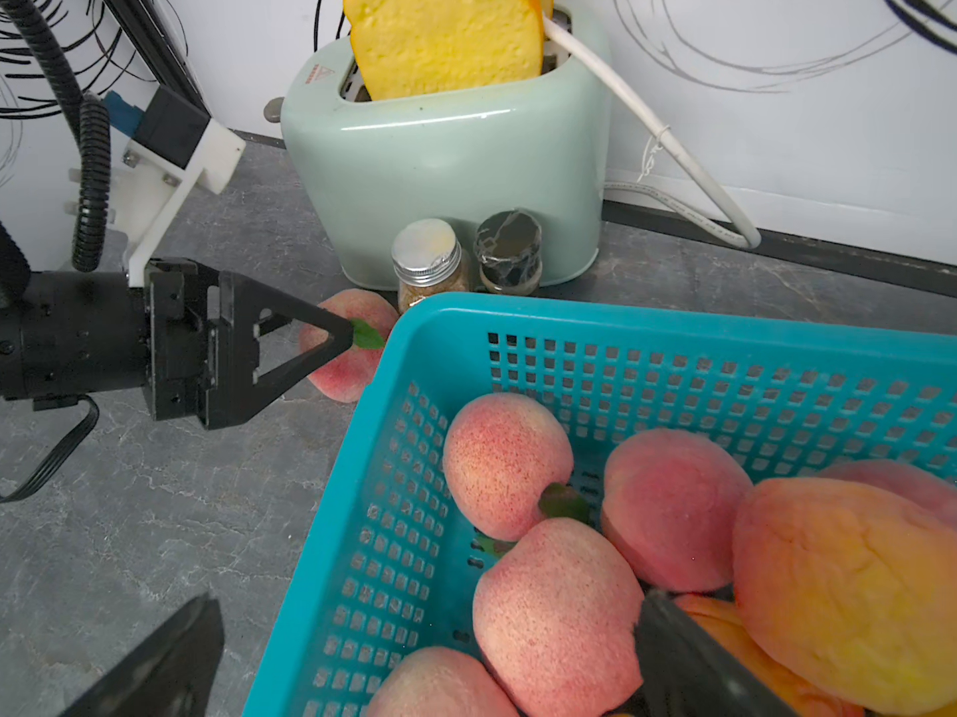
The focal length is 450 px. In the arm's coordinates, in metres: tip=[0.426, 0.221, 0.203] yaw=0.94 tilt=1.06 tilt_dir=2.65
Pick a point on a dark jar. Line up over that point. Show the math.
Dark jar: pixel (510, 250)
Where the gripper would land: (498, 603)
Error right in the picture ~ 0.022 m
Error up in the picture ~ 0.167 m
Picture right, in the arm's axes = (cos(yaw), sin(yaw)) = (cos(0.94), sin(0.94)) = (0.590, 0.808)
Picture up, in the arm's axes = (-sin(yaw), cos(yaw)) = (-0.808, 0.590)
Move = error right * picture right + error up * picture up = 0.022 * (0.590, 0.808) + 0.167 * (-0.808, 0.590) = (-0.122, 0.116) m
Target = tip + move = (0.426, 0.221) + (-0.122, 0.116) = (0.304, 0.337) m
Distance to move = sqrt((-0.122)**2 + 0.116**2) = 0.168 m
Lined up to begin with (within 0.02 m)? 0.168 >= 0.02, so no
